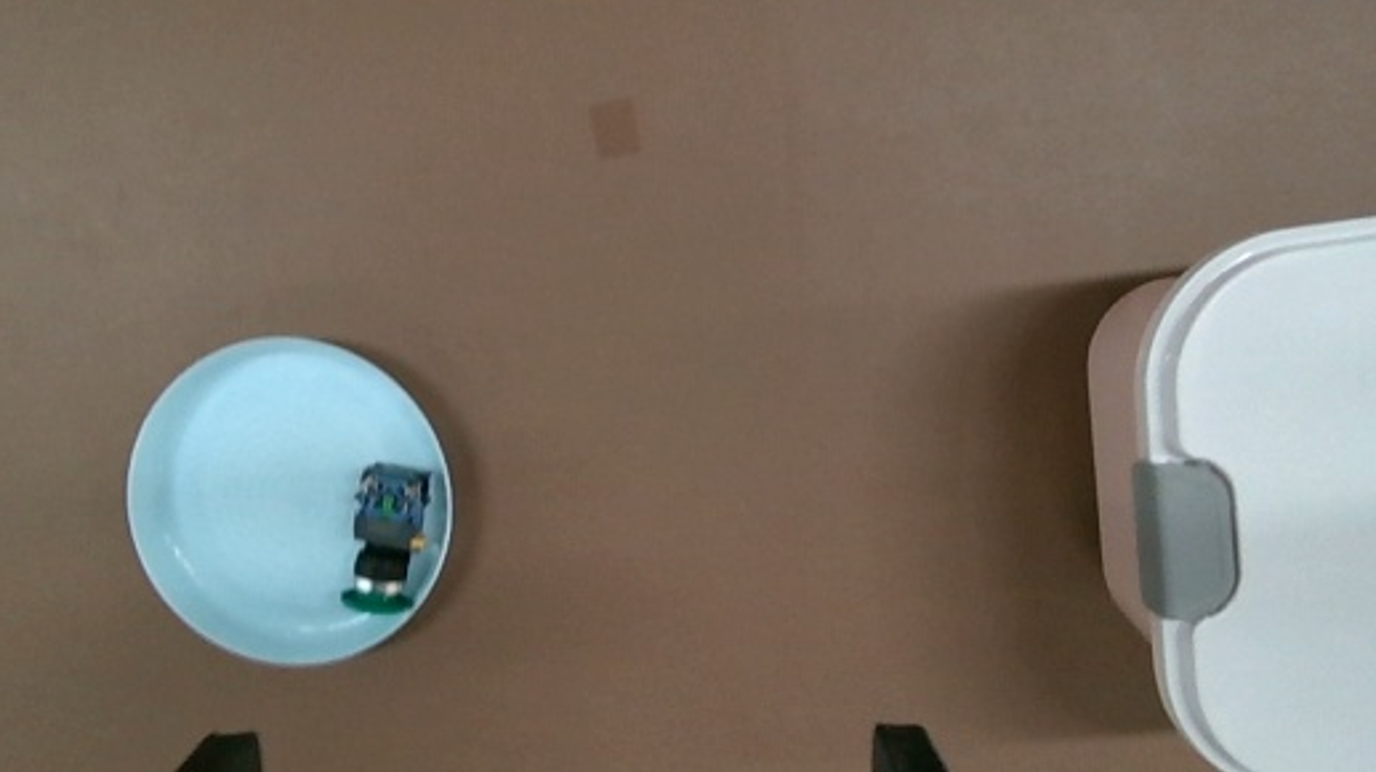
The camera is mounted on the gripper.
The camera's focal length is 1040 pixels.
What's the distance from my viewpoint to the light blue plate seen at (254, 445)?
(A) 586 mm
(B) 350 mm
A
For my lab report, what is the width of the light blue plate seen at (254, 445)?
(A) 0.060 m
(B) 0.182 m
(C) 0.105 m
B
